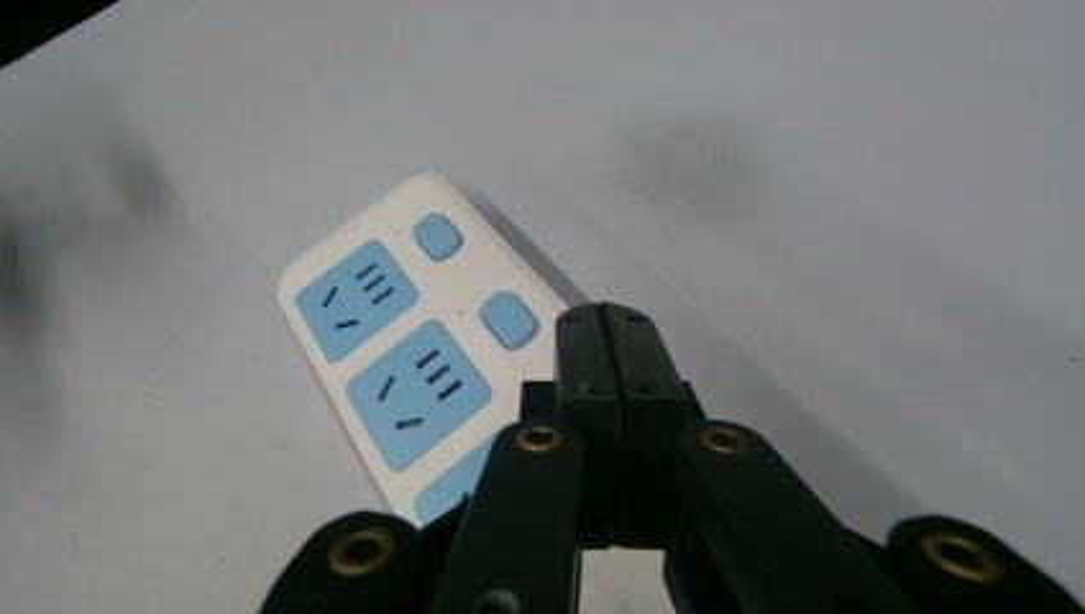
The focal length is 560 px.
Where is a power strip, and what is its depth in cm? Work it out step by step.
Location: (420, 308)
Opposite edges: (339, 407), (530, 270)
Size in the image = √((530 - 339)² + (407 - 270)²) = 235 px
Actual size ≈ 6.9 cm
Distance from the camera = focal length · actual size / size in the image = 560 · 6.9 / 235 = 16.4 cm
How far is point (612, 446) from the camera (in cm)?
7.7
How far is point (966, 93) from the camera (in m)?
0.196
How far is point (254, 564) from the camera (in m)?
0.176
